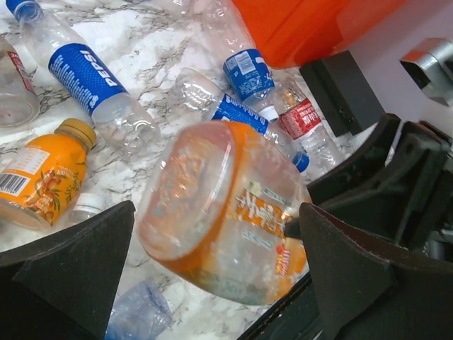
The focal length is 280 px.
[request] The orange bottle at x=41, y=180 right of the gripper? Answer yes or no.
[reply] no
[request] depth of the orange bottle at x=41, y=180
Tell me briefly.
[reply] Roughly 9.9 inches.
